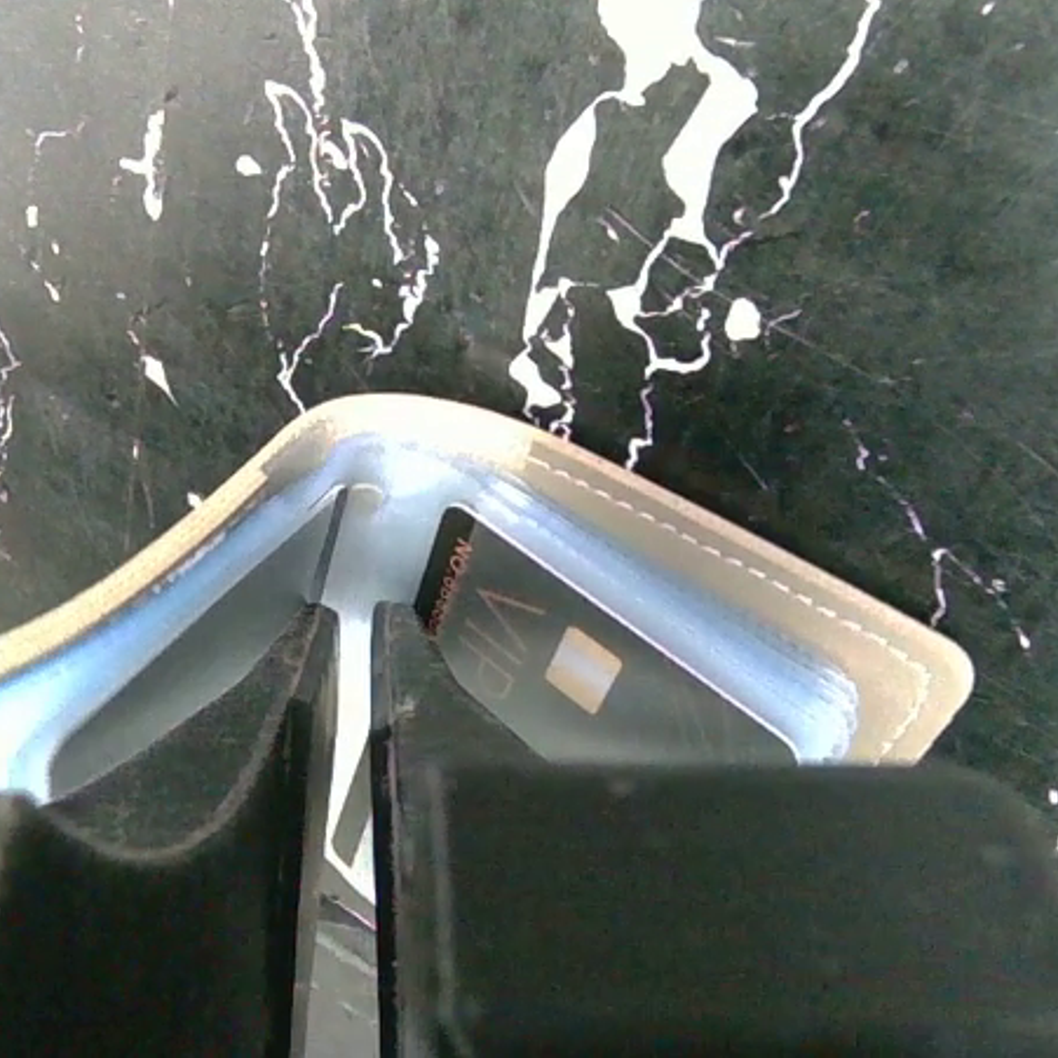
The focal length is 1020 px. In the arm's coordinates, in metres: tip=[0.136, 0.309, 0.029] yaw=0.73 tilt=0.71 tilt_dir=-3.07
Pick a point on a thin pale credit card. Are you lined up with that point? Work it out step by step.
Thin pale credit card: at (538, 632)
Where the gripper would land if lowered vertically: (368, 610)
Error right in the image ≈ 0.027 m
Error up in the image ≈ 0.005 m, after correcting for the viewing angle (in raw pixels, the point is below the landing spot)
Image right, in the arm's axes = (cos(yaw), sin(yaw)) = (cos(0.73), sin(0.73)) = (0.745, 0.667)
Image up, in the arm's axes = (-sin(yaw), cos(yaw)) = (-0.667, 0.745)
Move = error right · image right + error up · image up = 0.027 · (0.745, 0.667) + 0.005 · (-0.667, 0.745) = (0.017, 0.022) m
New position = tip + move = (0.136, 0.309) + (0.017, 0.022) = (0.153, 0.331) m
Length of the move = √(0.017² + 0.022²) = 0.028 m
Lined up (within 0.02 m)? 0.028 ≥ 0.02, so no
